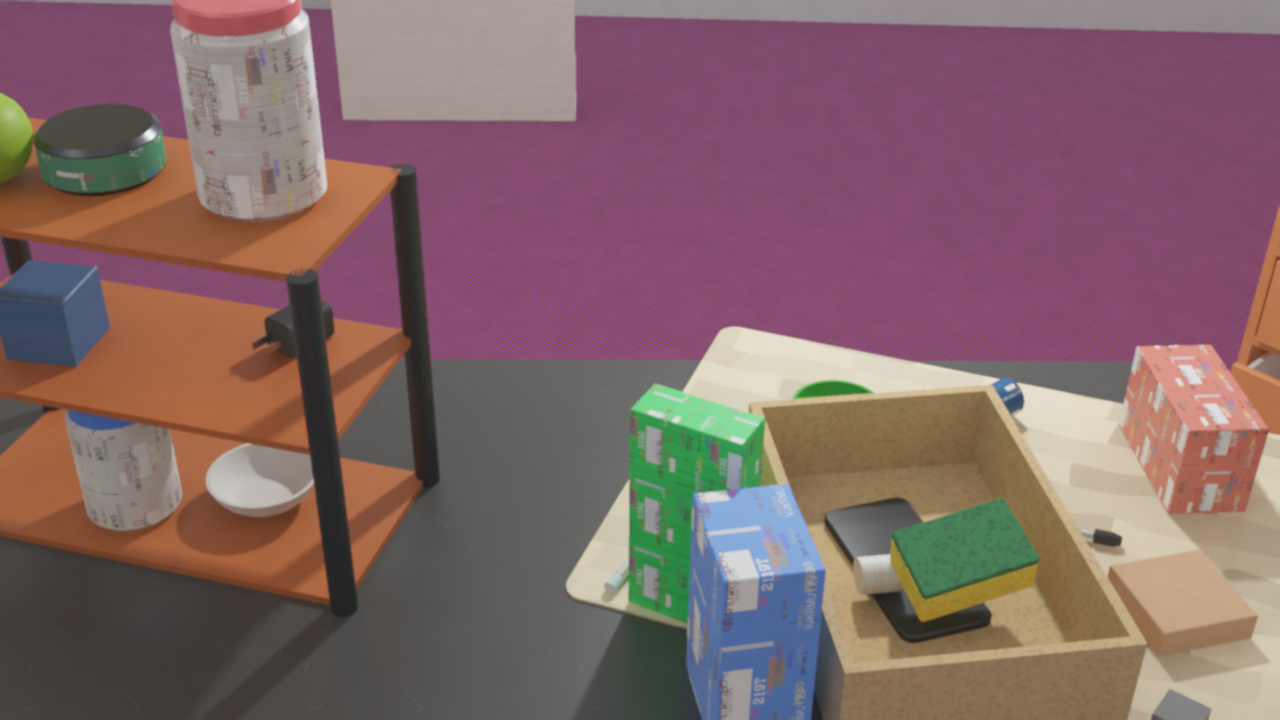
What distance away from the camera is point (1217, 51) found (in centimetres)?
426.8

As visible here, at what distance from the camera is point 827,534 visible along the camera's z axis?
1174 mm

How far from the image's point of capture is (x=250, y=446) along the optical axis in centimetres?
121.7

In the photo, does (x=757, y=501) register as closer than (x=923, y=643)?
Yes

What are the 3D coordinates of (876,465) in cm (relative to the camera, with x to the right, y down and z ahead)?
(19.4, 8.6, 124.0)

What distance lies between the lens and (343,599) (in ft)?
3.570

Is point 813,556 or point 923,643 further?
point 923,643

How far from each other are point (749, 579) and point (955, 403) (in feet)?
1.231

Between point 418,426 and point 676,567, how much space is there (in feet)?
0.833

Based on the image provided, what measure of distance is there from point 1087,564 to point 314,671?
0.539m

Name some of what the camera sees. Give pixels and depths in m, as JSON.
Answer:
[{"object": "box", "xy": [1192, 429], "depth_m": 1.161}, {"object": "jar", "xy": [124, 470], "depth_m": 1.129}]

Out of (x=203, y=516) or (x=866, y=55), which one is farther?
(x=866, y=55)

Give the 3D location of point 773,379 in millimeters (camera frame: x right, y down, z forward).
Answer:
(120, 18, 1359)

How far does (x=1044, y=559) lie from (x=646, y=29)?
343.9 centimetres

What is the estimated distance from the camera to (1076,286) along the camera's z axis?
3157mm

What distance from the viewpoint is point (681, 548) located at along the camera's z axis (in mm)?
1057

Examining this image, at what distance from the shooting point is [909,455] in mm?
1239

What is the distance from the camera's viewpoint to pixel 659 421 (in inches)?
39.71
